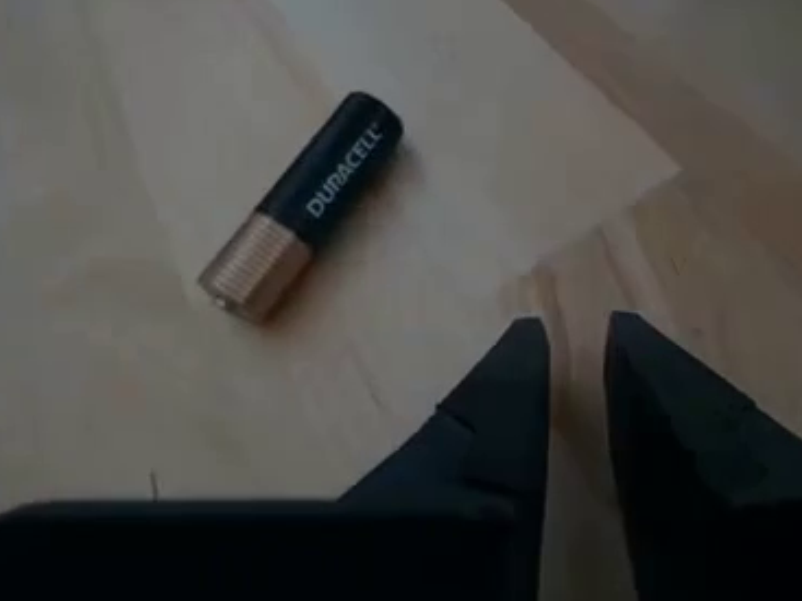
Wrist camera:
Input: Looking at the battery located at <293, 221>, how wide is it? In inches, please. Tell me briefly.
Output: The physical width of the battery located at <293, 221> comes out to 0.5 in.
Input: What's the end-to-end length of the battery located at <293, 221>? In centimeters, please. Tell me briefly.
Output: The estimated length of the battery located at <293, 221> is 4.8 cm.
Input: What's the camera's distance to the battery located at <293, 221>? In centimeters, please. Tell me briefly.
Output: The battery located at <293, 221> has a depth from the camera of 13.0 cm.
